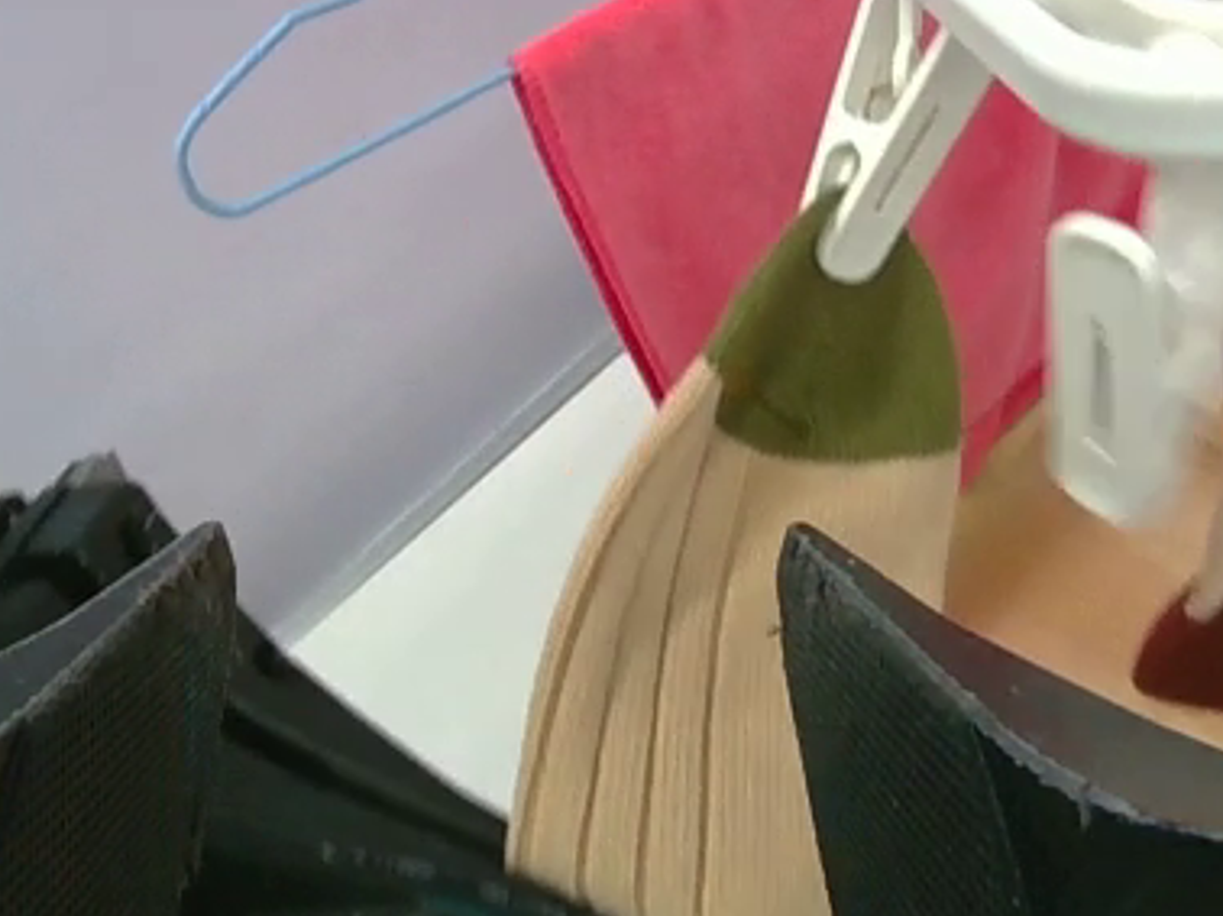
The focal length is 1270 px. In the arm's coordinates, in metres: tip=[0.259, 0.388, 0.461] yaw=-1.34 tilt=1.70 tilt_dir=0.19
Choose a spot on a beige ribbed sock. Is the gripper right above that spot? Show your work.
Beige ribbed sock: at (661, 807)
Where the gripper would land: (689, 883)
Offset right in the image ≈ -0.003 m
Offset up in the image ≈ 0.011 m
Image right, in the arm's axes = (cos(yaw), sin(yaw)) = (cos(-1.34), sin(-1.34)) = (0.229, -0.973)
Image up, in the arm's axes = (-sin(yaw), cos(yaw)) = (0.973, 0.229)
Move = offset right * image right + offset up * image up = -0.003 * (0.229, -0.973) + 0.011 * (0.973, 0.229) = (0.010, 0.005) m
Target = tip + move = (0.259, 0.388) + (0.010, 0.005) = (0.269, 0.393) m
Distance to move = sqrt(0.010^2 + 0.005^2) = 0.011 m
Lined up (within 0.02 m)? 0.011 < 0.02, so yes
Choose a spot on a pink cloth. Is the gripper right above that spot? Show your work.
Pink cloth: at (674, 105)
Where the gripper would land: (689, 883)
Offset right in the image ≈ 0.019 m
Offset up in the image ≈ 0.273 m
Image right, in the arm's axes = (cos(yaw), sin(yaw)) = (cos(-1.34), sin(-1.34)) = (0.229, -0.973)
Image up, in the arm's axes = (-sin(yaw), cos(yaw)) = (0.973, 0.229)
Move = offset right * image right + offset up * image up = 0.019 * (0.229, -0.973) + 0.273 * (0.973, 0.229) = (0.270, 0.044) m
Target = tip + move = (0.259, 0.388) + (0.270, 0.044) = (0.529, 0.432) m
Distance to move = sqrt(0.270^2 + 0.044^2) = 0.274 m
Lined up (within 0.02 m)? 0.274 >= 0.02, so no
